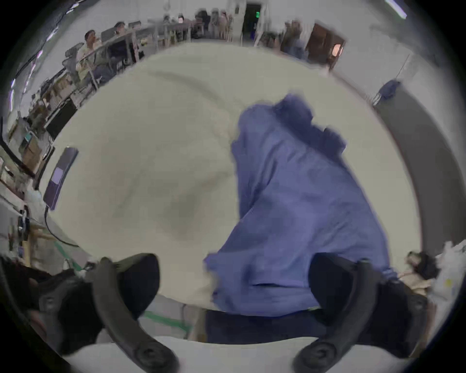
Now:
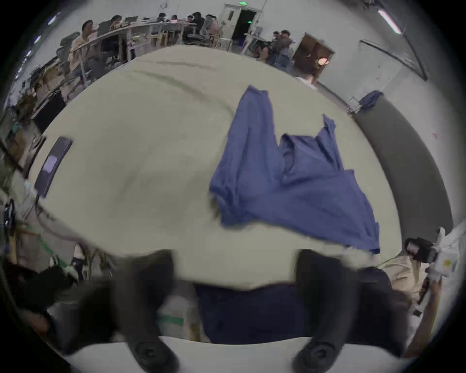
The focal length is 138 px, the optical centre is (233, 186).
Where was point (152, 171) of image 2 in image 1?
[156, 187]
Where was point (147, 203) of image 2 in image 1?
[152, 225]
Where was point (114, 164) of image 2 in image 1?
[117, 180]
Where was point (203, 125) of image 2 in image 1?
[213, 128]
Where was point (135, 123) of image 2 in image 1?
[138, 131]
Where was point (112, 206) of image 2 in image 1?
[117, 226]
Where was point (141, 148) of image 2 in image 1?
[144, 160]
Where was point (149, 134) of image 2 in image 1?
[153, 144]
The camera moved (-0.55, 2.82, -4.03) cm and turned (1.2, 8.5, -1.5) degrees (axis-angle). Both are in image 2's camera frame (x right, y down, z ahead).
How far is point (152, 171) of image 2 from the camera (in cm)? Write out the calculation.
In image 1: (156, 187)
Lens distortion: too large to triangulate
Depth by eye ≈ 21.4 cm
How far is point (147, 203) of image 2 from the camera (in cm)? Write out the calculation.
In image 1: (152, 225)
Lens distortion: too large to triangulate
Depth by eye ≈ 19.1 cm
